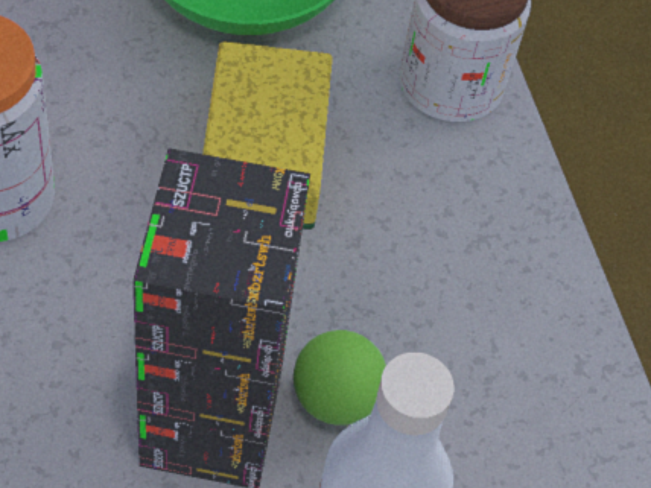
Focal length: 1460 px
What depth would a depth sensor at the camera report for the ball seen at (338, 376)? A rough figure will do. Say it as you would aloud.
Eighty-one centimetres.
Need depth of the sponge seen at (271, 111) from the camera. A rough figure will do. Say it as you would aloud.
Ninety-two centimetres.
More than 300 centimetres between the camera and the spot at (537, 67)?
No.
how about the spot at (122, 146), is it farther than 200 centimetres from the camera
No.
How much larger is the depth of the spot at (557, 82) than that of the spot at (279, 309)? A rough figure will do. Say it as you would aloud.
One hundred fifty-four centimetres.
